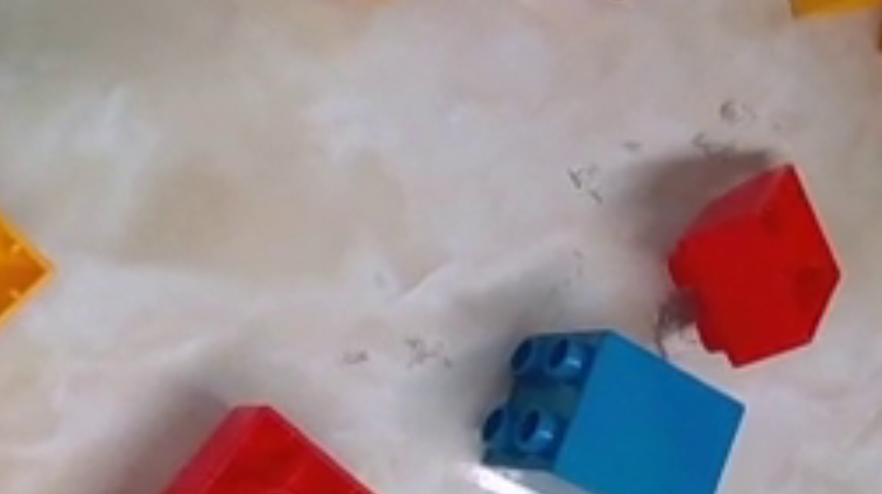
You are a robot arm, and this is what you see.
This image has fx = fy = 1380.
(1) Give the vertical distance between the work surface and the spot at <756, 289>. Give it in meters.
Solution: 0.03
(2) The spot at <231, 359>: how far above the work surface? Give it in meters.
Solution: 0.00
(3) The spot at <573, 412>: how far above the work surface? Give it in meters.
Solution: 0.03
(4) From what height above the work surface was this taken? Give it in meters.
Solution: 0.27
